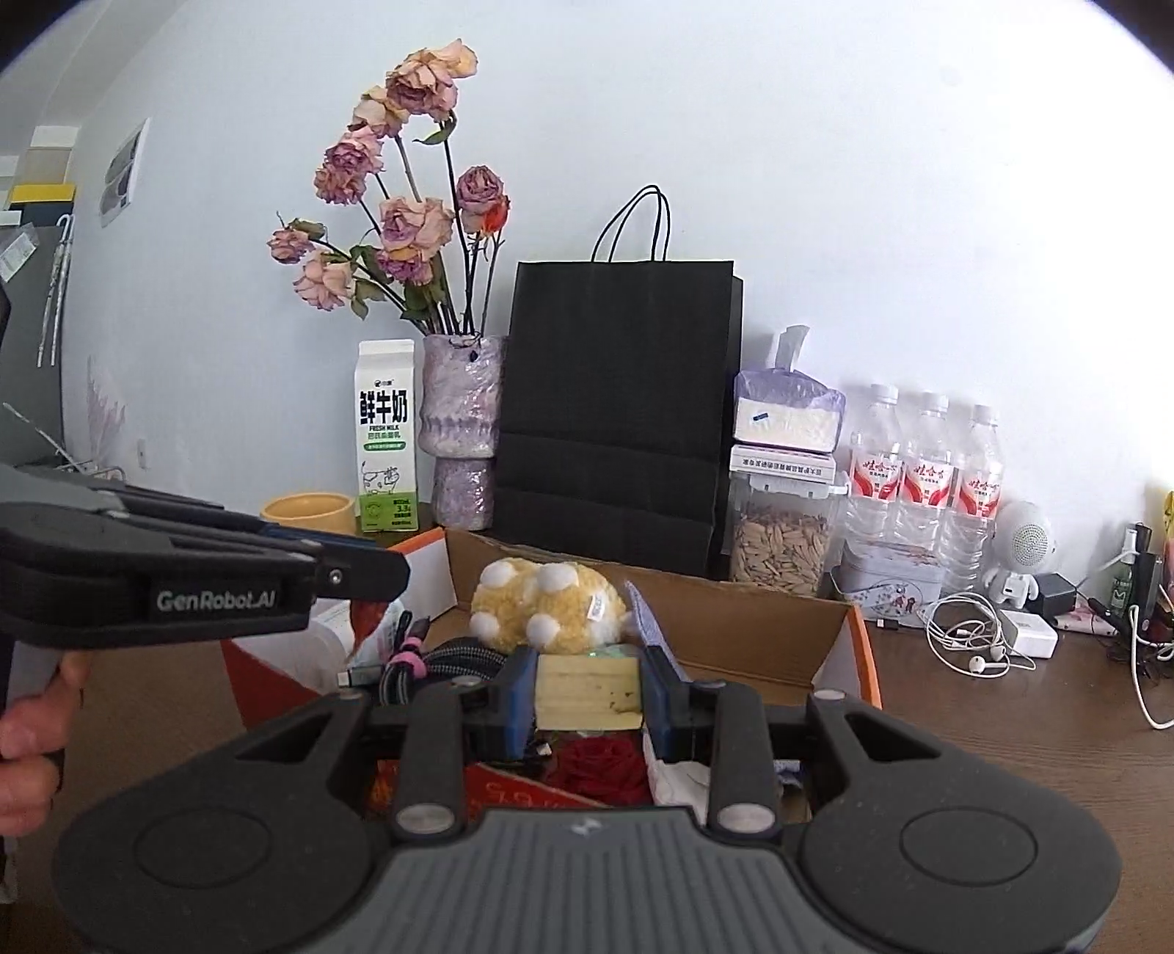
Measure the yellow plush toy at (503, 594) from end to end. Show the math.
True size ≈ 5.6 cm
Edge pixels: (494, 648), (510, 557)
Size in pixels = sqrt((510 - 494)^2 + (648 - 557)^2) = 92 px
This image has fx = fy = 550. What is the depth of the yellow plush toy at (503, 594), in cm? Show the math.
Distance from the camera = focal length * true size / size in pixels = 550 * 5.6 / 92 = 33.5 cm
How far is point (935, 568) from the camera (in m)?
0.454
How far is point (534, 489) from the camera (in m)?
0.616
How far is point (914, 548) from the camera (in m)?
0.506
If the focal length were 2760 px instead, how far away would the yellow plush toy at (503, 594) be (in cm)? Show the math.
Distance from the camera = focal length * true size / size in pixels = 2760 * 5.6 / 92 = 168.0 cm
